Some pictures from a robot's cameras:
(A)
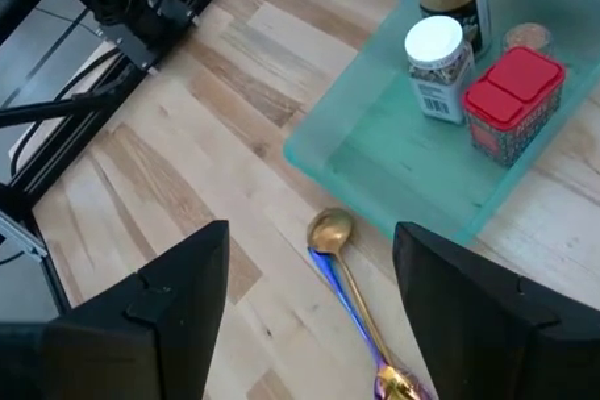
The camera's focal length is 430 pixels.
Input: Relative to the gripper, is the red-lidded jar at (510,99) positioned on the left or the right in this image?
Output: Right
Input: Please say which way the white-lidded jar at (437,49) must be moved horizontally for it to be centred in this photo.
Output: Left
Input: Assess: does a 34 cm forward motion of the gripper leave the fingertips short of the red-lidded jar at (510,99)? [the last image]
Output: No
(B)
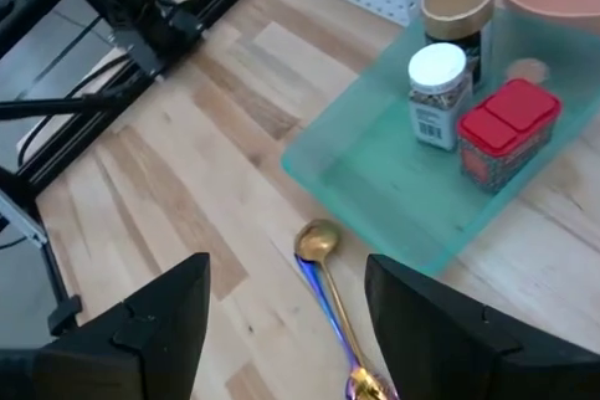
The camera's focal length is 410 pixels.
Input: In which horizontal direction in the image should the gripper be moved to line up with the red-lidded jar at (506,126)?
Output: Right
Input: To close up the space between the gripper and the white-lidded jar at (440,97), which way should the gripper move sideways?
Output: Right
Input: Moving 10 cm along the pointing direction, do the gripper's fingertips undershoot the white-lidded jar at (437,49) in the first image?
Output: Yes
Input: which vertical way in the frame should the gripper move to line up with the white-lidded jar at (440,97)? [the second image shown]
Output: Up
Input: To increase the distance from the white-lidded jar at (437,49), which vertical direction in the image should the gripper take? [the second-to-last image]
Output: Down
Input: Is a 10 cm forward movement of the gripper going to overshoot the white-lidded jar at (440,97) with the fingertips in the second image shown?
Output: No
